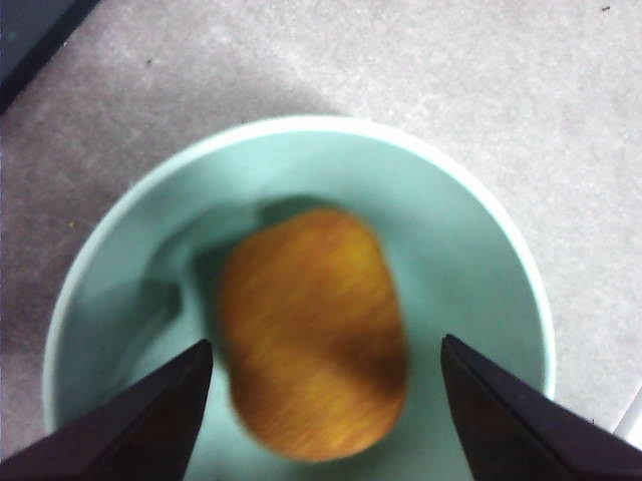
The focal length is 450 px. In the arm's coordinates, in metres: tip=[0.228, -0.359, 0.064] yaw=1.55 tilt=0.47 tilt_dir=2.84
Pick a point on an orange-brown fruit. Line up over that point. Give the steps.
Orange-brown fruit: pixel (310, 331)
Where the gripper would land: (332, 350)
Gap right in the image: about -0.006 m
Gap up in the image: about 0.006 m
Image right, in the arm's axes = (cos(yaw), sin(yaw)) = (cos(1.55), sin(1.55)) = (0.021, 1.000)
Image up, in the arm's axes = (-sin(yaw), cos(yaw)) = (-1.000, 0.021)
Move = gap right * image right + gap up * image up = -0.006 * (0.021, 1.000) + 0.006 * (-1.000, 0.021) = (-0.006, -0.006) m
Goal = tip + move = (0.228, -0.359) + (-0.006, -0.006) = (0.222, -0.365) m
Length of the move = sqrt((-0.006)^2 + (-0.006)^2) = 0.008 m
Lined up already (within 0.02 m)? 0.008 < 0.02, so yes
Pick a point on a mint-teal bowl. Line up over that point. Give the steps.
Mint-teal bowl: pixel (482, 229)
Where the gripper would land: (332, 350)
Gap right in the image: about 0.039 m
Gap up in the image: about 0.032 m
Image right, in the arm's axes = (cos(yaw), sin(yaw)) = (cos(1.55), sin(1.55)) = (0.021, 1.000)
Image up, in the arm's axes = (-sin(yaw), cos(yaw)) = (-1.000, 0.021)
Move = gap right * image right + gap up * image up = 0.039 * (0.021, 1.000) + 0.032 * (-1.000, 0.021) = (-0.031, 0.040) m
Goal = tip + move = (0.228, -0.359) + (-0.031, 0.040) = (0.197, -0.319) m
Length of the move = sqrt((-0.031)^2 + 0.040^2) = 0.051 m
Lined up already (within 0.02 m)? 0.051 >= 0.02, so no
